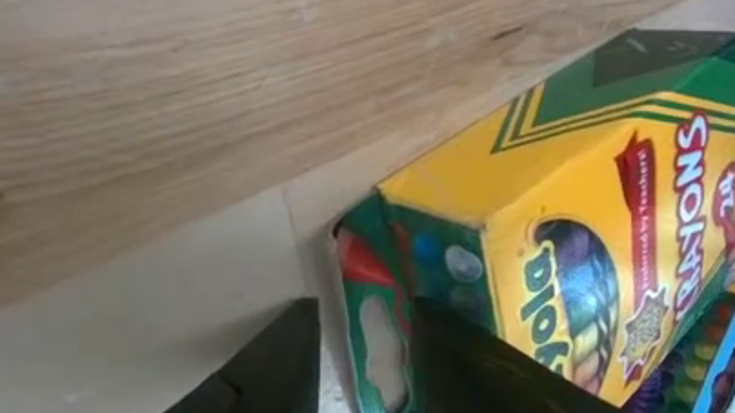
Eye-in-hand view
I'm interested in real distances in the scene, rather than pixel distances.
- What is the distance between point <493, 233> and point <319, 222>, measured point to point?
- The distance is about 3.0 cm.
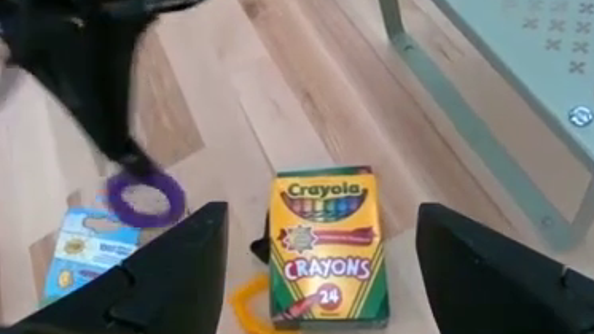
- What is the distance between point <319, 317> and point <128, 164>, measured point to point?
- The distance is about 14.5 cm.
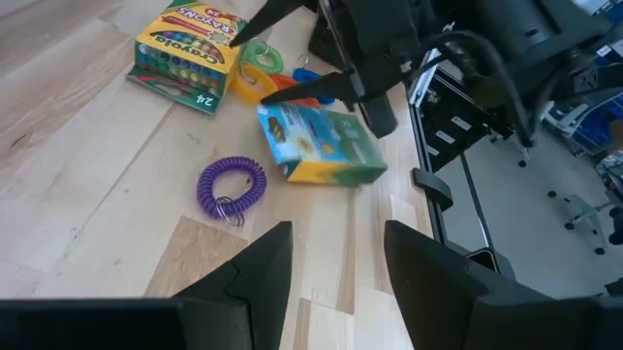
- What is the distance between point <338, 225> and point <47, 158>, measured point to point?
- The distance is about 20.0 cm.
